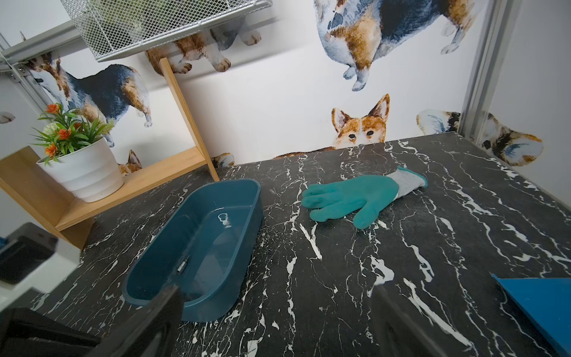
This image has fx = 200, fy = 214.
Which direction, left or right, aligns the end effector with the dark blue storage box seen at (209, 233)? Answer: left
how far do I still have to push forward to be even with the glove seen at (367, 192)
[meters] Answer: 0.261 meters
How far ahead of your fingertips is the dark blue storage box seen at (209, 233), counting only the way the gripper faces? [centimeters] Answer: 25.8 centimeters
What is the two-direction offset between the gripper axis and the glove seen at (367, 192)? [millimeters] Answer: 165 millimeters to the right, then 96 millimeters down
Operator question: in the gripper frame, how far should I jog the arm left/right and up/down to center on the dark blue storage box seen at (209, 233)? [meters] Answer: 0.142 meters to the left, then 0.186 meters down
